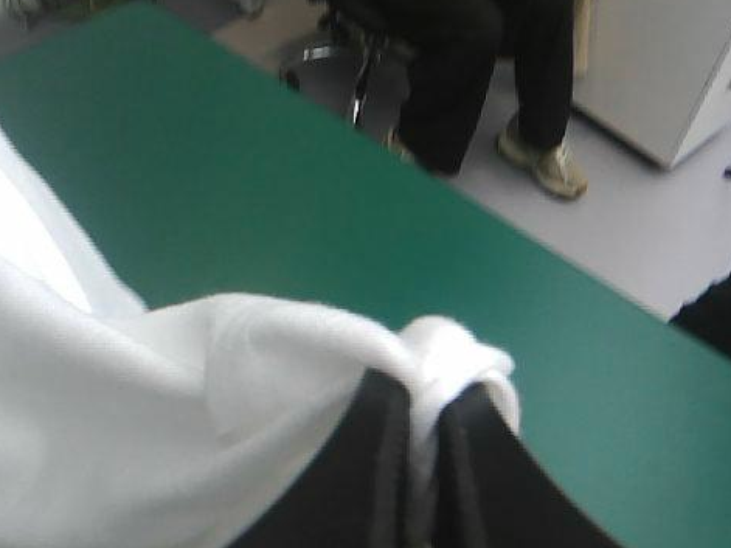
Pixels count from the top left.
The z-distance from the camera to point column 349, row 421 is 0.100 m.
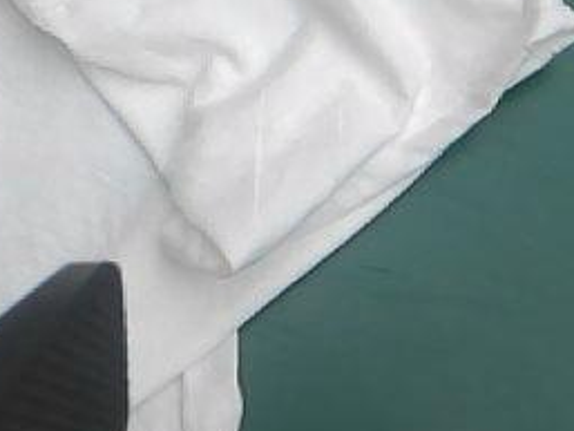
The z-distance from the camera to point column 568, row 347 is 0.394 m.
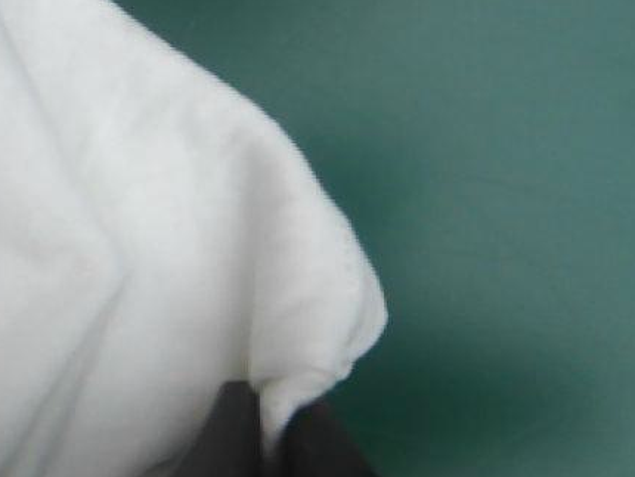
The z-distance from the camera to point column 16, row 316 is 0.131 m.
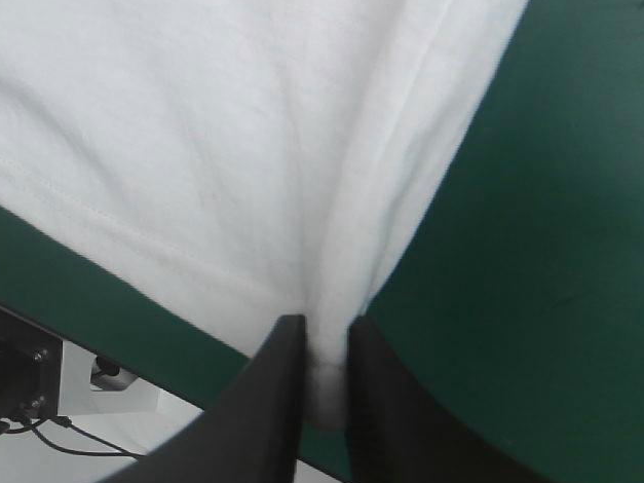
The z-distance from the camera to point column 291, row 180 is 0.147 m.
